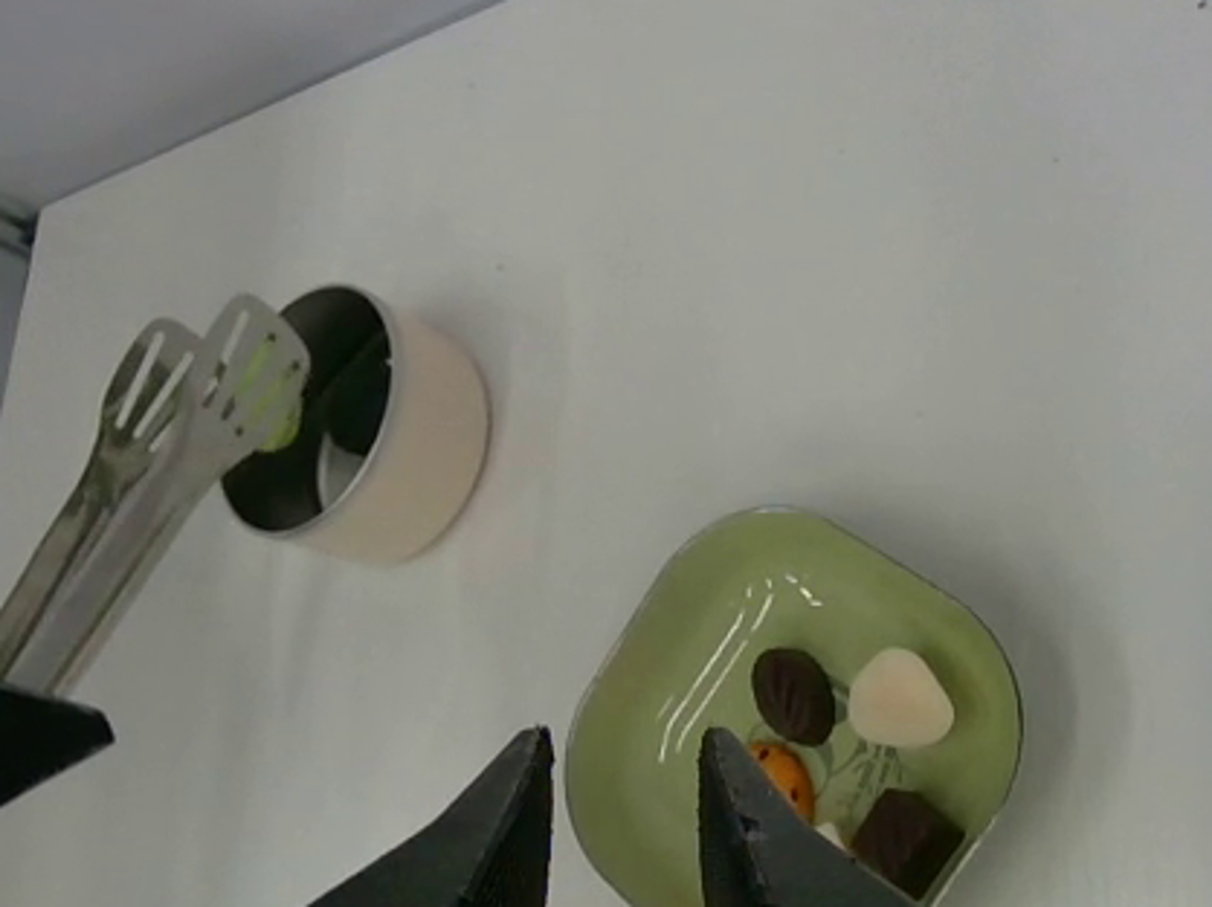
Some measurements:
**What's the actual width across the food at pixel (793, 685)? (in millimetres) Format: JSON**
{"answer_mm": 27}

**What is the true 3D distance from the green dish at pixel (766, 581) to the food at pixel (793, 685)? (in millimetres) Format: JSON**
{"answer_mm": 38}

